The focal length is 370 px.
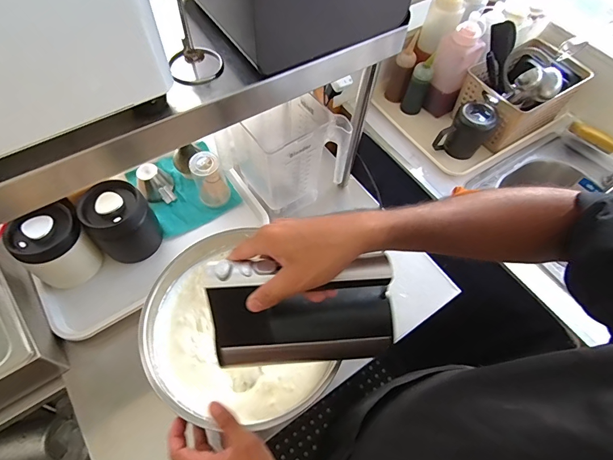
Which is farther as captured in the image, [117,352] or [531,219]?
[117,352]

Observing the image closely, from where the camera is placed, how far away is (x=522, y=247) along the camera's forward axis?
36.1 centimetres

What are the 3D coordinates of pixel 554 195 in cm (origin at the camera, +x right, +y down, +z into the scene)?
(24.0, -3.3, 36.1)

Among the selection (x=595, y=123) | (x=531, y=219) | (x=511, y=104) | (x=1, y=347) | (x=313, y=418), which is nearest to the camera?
(x=531, y=219)

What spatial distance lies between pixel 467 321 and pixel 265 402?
518 millimetres

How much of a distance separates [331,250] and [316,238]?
0.017 metres

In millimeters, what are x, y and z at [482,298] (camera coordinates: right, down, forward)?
(358, 139, 758)

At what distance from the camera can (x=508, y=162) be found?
898 mm

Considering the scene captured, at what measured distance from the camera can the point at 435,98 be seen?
3.045 ft

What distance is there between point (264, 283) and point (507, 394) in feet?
0.716

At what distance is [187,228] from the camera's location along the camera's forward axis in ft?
2.362

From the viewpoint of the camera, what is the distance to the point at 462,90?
0.883m

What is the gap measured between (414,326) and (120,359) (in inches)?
20.06

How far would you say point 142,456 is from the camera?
558 mm

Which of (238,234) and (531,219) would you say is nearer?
(531,219)

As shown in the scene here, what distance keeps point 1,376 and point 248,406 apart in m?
0.335

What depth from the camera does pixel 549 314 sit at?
2.326 ft

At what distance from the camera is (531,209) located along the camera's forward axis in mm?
352

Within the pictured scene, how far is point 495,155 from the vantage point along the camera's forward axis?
882 mm

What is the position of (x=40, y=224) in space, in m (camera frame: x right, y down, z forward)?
(-0.408, -0.008, 0.571)

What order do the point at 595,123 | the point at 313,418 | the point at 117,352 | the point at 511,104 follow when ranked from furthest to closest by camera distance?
the point at 595,123 → the point at 511,104 → the point at 117,352 → the point at 313,418

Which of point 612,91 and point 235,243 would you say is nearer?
point 235,243

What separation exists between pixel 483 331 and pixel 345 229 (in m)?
0.629
